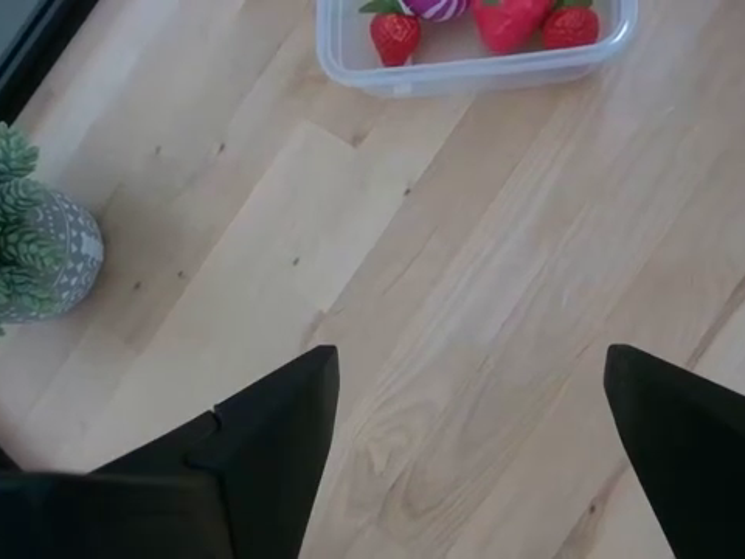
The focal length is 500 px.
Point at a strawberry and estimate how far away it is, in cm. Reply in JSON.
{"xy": [573, 25], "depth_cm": 28.3}
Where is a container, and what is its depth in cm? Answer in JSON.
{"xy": [452, 69], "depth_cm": 27.1}
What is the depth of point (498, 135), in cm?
31.1
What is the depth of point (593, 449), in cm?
27.6
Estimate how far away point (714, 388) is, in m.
0.082
